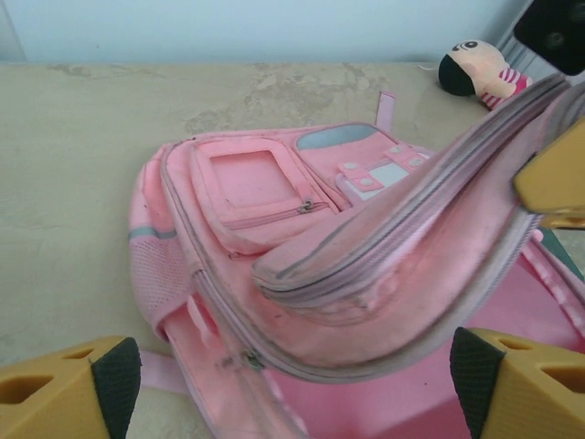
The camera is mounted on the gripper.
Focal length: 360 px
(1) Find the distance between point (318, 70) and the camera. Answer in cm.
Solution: approx. 61.9 cm
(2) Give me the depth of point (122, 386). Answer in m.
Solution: approx. 0.086 m
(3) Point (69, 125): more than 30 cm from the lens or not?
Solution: yes
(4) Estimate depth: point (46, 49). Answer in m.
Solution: approx. 0.524 m
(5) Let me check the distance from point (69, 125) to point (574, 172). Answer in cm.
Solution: approx. 48.3 cm
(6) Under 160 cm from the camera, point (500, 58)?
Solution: yes
